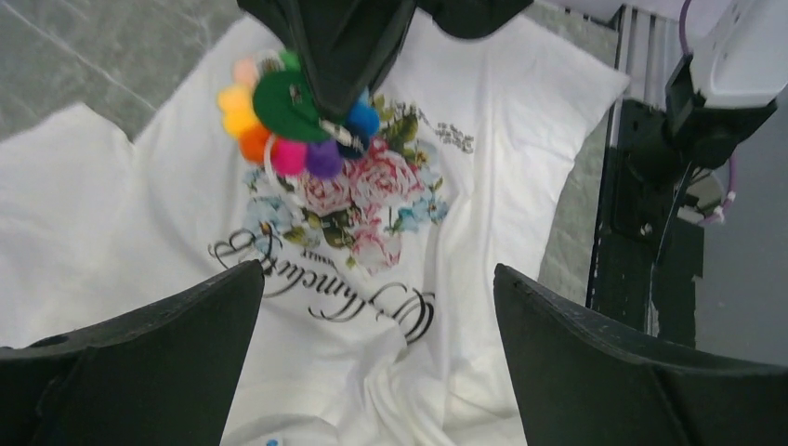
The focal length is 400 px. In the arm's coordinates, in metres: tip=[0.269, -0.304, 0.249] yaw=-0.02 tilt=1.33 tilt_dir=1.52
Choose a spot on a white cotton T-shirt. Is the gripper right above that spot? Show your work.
White cotton T-shirt: at (378, 243)
Going straight down, the gripper lands at: (353, 353)
Error right in the picture ≈ 0.020 m
Error up in the picture ≈ 0.106 m
Picture right, in the arm's axes = (cos(yaw), sin(yaw)) = (cos(-0.02), sin(-0.02)) = (1.000, -0.020)
Picture up, in the arm's axes = (-sin(yaw), cos(yaw)) = (0.020, 1.000)
Move = error right * picture right + error up * picture up = 0.020 * (1.000, -0.020) + 0.106 * (0.020, 1.000) = (0.022, 0.106) m
Target = tip + move = (0.269, -0.304) + (0.022, 0.106) = (0.291, -0.198) m
Length of the move = sqrt(0.022^2 + 0.106^2) = 0.108 m
Lined up (within 0.02 m)? 0.108 >= 0.02, so no
